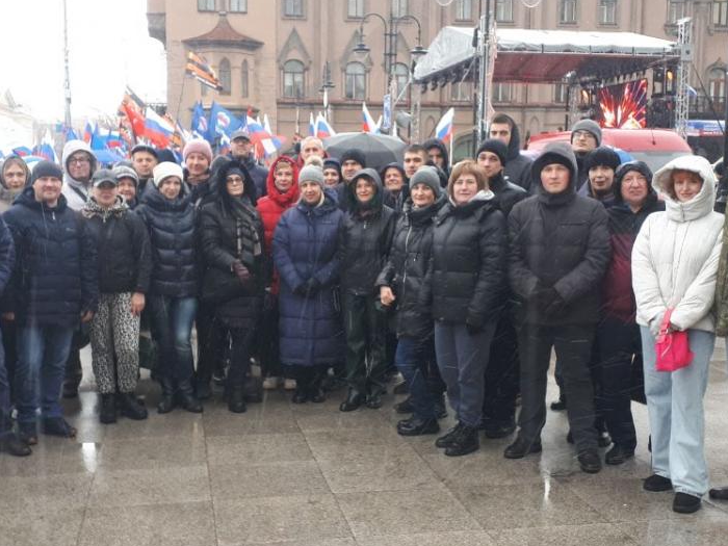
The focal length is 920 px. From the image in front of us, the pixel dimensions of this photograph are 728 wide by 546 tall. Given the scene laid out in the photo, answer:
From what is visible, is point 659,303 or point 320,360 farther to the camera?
point 320,360

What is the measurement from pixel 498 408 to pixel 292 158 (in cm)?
306

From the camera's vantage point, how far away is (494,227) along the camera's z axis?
587 cm

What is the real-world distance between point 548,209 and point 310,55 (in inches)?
1725

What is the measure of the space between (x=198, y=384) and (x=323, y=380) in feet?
3.51

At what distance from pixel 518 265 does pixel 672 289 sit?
1.03m

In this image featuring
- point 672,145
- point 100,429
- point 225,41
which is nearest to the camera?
point 100,429

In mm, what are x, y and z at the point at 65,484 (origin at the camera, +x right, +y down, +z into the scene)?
(-1801, 1271, 5456)

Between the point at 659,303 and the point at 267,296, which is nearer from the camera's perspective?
the point at 659,303

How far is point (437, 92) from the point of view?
161ft

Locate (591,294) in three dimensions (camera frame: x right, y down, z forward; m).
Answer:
(1.40, 0.13, 5.67)

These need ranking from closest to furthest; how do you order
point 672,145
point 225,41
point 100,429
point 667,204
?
1. point 667,204
2. point 100,429
3. point 672,145
4. point 225,41

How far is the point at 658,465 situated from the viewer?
5326 millimetres

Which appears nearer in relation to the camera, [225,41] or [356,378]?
[356,378]

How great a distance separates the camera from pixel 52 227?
631cm

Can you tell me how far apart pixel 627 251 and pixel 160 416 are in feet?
12.1

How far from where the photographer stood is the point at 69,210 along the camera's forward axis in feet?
21.2

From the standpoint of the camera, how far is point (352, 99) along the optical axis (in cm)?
4819

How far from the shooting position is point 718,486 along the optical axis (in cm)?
544

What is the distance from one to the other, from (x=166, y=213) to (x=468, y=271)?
8.13 feet

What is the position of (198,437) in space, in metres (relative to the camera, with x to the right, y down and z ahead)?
(-1.18, 1.17, 6.47)

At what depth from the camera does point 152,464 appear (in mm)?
5835

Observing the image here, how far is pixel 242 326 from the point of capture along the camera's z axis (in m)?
7.19
